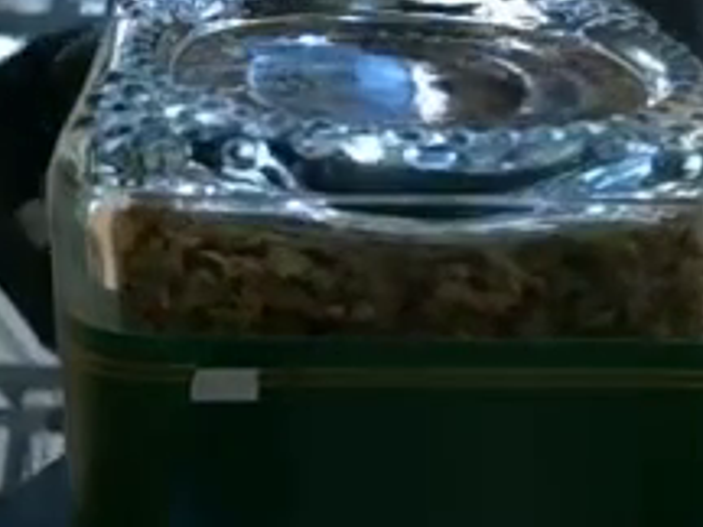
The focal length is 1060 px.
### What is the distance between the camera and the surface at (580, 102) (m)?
0.075 meters

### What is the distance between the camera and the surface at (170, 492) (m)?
0.064 meters

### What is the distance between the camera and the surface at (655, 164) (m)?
0.066 meters

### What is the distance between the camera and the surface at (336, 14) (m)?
0.088 meters

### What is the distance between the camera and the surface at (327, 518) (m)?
0.065 meters

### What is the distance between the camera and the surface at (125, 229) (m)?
0.058 meters

